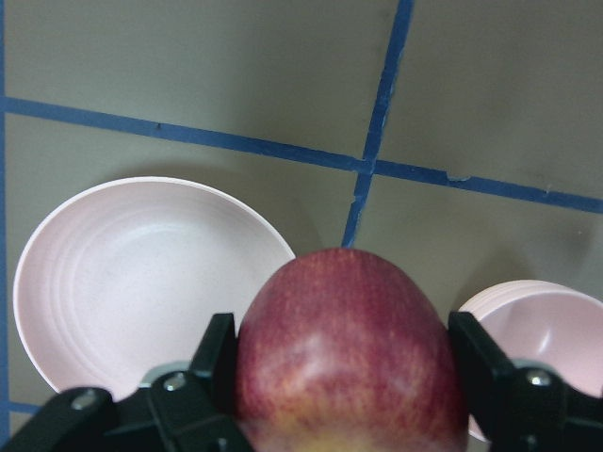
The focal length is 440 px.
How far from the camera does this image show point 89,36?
0.873ft

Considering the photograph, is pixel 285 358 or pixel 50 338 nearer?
pixel 285 358

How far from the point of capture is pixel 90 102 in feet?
0.912

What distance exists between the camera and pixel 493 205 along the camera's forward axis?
305mm

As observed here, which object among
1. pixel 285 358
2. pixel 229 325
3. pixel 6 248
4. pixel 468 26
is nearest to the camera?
pixel 285 358

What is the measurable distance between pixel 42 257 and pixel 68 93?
107 mm

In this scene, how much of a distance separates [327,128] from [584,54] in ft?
0.549

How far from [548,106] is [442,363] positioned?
0.236 m

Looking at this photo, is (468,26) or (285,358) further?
(468,26)

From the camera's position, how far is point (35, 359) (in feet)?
0.988

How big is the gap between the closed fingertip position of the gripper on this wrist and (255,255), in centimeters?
15.0

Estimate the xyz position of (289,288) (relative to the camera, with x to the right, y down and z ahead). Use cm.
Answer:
(-0.6, 1.9, 13.1)

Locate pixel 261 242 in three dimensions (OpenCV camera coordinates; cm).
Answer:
(-3.1, 1.2, 29.1)

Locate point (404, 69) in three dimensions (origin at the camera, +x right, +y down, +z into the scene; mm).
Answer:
(60, -97, 276)

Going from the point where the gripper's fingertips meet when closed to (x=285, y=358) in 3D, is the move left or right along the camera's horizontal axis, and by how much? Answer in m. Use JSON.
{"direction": "left", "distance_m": 0.018}

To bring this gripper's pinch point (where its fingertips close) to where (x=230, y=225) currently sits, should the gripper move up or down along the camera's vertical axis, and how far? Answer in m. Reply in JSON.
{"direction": "up", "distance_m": 0.038}

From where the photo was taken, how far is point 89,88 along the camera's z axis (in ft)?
0.904

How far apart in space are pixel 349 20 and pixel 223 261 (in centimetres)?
17.5

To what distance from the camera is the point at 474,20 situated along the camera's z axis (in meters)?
0.268

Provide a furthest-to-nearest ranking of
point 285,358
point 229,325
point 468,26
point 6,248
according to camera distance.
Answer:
point 6,248 → point 468,26 → point 229,325 → point 285,358

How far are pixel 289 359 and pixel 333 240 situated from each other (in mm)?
201

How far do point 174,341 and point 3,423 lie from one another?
0.168m

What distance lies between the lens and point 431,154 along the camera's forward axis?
29.3 centimetres

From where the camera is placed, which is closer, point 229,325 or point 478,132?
point 229,325

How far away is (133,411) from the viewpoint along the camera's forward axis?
0.102 m

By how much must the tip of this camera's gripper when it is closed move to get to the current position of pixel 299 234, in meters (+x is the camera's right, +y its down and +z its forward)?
(-0.018, -0.032, 0.148)

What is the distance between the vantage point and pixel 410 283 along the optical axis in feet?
0.456
